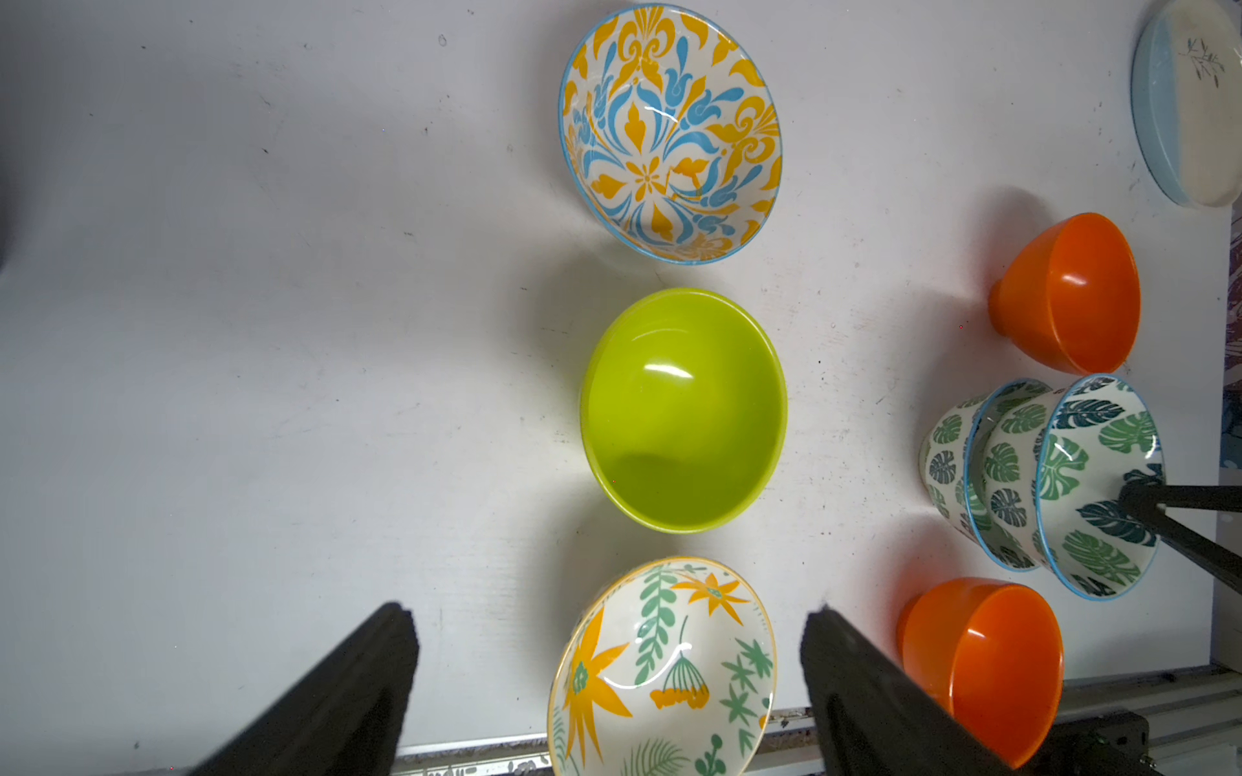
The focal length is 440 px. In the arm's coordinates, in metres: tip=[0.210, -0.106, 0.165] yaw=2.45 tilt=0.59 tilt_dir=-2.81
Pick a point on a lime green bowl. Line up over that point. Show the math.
Lime green bowl: pixel (683, 389)
Where the gripper would land: (521, 485)
Gap right in the picture ≈ 0.092 m
Gap up in the picture ≈ 0.050 m
Picture right, in the arm's axes = (cos(yaw), sin(yaw)) = (cos(2.45), sin(2.45)) = (-0.770, 0.638)
Picture up, in the arm's axes = (-sin(yaw), cos(yaw)) = (-0.638, -0.770)
Move = gap right × picture right + gap up × picture up = 0.092 × (-0.770, 0.638) + 0.050 × (-0.638, -0.770) = (-0.103, 0.020) m
New position = tip + move = (0.210, -0.106) + (-0.103, 0.020) = (0.107, -0.086) m
Length of the move = √((-0.103)² + 0.020²) = 0.105 m
Lined up already (within 0.02 m)? 0.105 ≥ 0.02, so no
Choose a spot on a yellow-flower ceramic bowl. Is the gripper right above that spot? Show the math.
Yellow-flower ceramic bowl: pixel (666, 674)
Where the gripper would land: (521, 485)
Gap right in the picture ≈ 0.086 m
Gap up in the picture ≈ -0.110 m
Picture right, in the arm's axes = (cos(yaw), sin(yaw)) = (cos(2.45), sin(2.45)) = (-0.770, 0.638)
Picture up, in the arm's axes = (-sin(yaw), cos(yaw)) = (-0.638, -0.770)
Move = gap right × picture right + gap up × picture up = 0.086 × (-0.770, 0.638) + (-0.110) × (-0.638, -0.770) = (0.004, 0.140) m
New position = tip + move = (0.210, -0.106) + (0.004, 0.140) = (0.214, 0.034) m
Length of the move = √(0.004² + 0.140²) = 0.140 m
Lined up (within 0.02 m)? 0.140 ≥ 0.02, so no
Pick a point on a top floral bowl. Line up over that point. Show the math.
Top floral bowl: pixel (670, 130)
Where the gripper would land: (521, 485)
Gap right in the picture ≈ 0.087 m
Gap up in the picture ≈ 0.196 m
Picture right, in the arm's axes = (cos(yaw), sin(yaw)) = (cos(2.45), sin(2.45)) = (-0.770, 0.638)
Picture up, in the arm's axes = (-sin(yaw), cos(yaw)) = (-0.638, -0.770)
Move = gap right × picture right + gap up × picture up = 0.087 × (-0.770, 0.638) + 0.196 × (-0.638, -0.770) = (-0.192, -0.095) m
New position = tip + move = (0.210, -0.106) + (-0.192, -0.095) = (0.018, -0.201) m
Length of the move = √((-0.192)² + (-0.095)²) = 0.214 m
Lined up already (within 0.02 m)? 0.214 ≥ 0.02, so no
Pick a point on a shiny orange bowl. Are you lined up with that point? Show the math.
Shiny orange bowl: pixel (980, 648)
Where the gripper would land: (521, 485)
Gap right in the picture ≈ 0.329 m
Gap up in the picture ≈ -0.128 m
Picture right, in the arm's axes = (cos(yaw), sin(yaw)) = (cos(2.45), sin(2.45)) = (-0.770, 0.638)
Picture up, in the arm's axes = (-sin(yaw), cos(yaw)) = (-0.638, -0.770)
Move = gap right × picture right + gap up × picture up = 0.329 × (-0.770, 0.638) + (-0.128) × (-0.638, -0.770) = (-0.172, 0.308) m
New position = tip + move = (0.210, -0.106) + (-0.172, 0.308) = (0.038, 0.202) m
Length of the move = √((-0.172)² + 0.308²) = 0.353 m
Lined up (within 0.02 m)? 0.353 ≥ 0.02, so no
